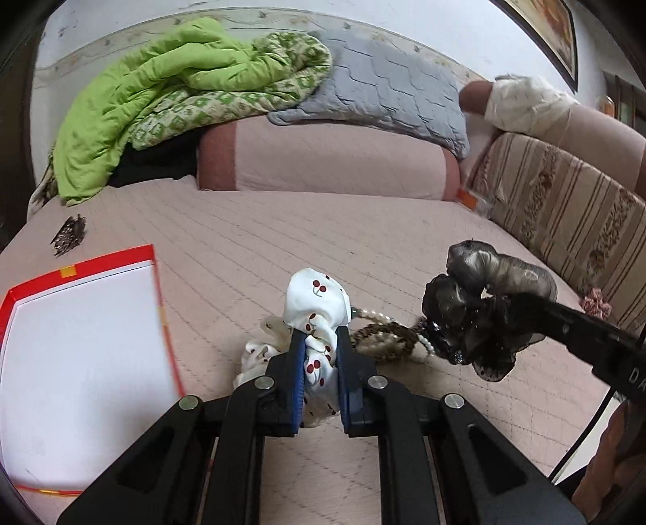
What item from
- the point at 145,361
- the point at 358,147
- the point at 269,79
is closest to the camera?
the point at 145,361

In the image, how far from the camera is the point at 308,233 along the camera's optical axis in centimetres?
39.8

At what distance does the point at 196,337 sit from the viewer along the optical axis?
0.207 metres

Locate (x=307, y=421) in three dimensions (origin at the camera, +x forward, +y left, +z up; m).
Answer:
(0.106, 0.007, -0.074)

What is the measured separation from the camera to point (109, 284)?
0.218 metres

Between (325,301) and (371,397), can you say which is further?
(325,301)

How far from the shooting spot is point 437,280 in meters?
0.146

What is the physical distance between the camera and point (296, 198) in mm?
525

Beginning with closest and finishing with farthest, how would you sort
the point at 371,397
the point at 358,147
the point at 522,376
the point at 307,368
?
the point at 371,397 → the point at 307,368 → the point at 522,376 → the point at 358,147

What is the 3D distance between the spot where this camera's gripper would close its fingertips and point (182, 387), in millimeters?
122

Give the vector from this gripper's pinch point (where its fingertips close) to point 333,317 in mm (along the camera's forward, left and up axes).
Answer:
(-16, -6, 13)

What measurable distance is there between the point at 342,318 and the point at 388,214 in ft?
1.481

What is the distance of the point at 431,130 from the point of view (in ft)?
2.072

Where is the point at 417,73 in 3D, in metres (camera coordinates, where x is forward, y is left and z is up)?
(0.586, -0.321, 0.654)

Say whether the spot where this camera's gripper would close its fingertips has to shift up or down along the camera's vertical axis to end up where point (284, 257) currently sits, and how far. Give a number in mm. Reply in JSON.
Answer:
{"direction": "up", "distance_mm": 53}

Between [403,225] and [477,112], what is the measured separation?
697 mm

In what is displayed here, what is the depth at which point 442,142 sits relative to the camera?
2.199 feet

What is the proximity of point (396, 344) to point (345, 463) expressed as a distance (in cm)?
11.4

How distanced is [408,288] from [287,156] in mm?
427

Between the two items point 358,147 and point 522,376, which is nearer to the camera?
point 522,376

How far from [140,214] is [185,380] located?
0.364m

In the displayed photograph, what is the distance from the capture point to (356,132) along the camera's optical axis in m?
0.589

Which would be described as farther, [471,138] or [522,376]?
[471,138]

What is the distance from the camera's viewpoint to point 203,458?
0.053 meters

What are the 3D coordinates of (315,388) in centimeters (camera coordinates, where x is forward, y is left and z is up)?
(9.7, 0.3, -5.0)

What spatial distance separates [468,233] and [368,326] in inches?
18.38

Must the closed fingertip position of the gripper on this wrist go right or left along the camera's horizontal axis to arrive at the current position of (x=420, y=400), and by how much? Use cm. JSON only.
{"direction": "right", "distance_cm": 3.4}
